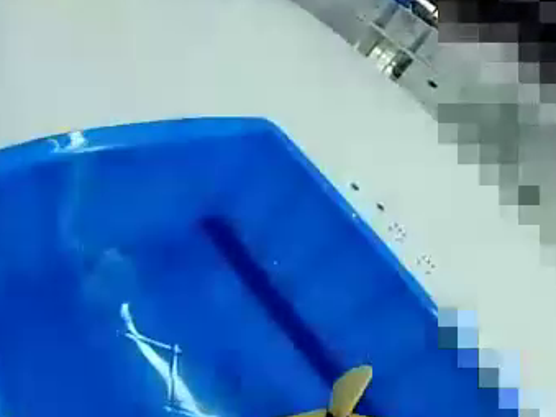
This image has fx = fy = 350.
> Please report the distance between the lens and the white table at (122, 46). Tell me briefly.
320 millimeters.
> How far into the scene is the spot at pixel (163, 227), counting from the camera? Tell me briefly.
The depth is 182 millimeters.
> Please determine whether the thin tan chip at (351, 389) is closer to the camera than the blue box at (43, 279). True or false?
True.
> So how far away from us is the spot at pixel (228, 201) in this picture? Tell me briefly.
Maybe 199 millimeters.
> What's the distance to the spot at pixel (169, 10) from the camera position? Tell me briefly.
453 millimeters from the camera.
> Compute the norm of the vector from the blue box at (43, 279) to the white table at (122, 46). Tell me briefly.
Looks like 284 millimeters.
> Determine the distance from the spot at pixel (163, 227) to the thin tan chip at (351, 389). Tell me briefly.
It comes to 128 millimeters.
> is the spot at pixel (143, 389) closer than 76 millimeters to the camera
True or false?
False.
